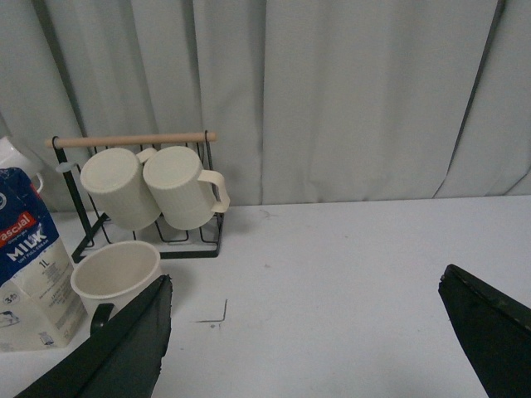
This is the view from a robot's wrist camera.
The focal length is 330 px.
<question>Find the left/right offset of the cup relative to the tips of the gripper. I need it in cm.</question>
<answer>left: 19.7</answer>
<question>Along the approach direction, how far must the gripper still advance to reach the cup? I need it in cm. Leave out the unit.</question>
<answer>23.7</answer>
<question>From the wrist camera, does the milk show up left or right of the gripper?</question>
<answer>left</answer>
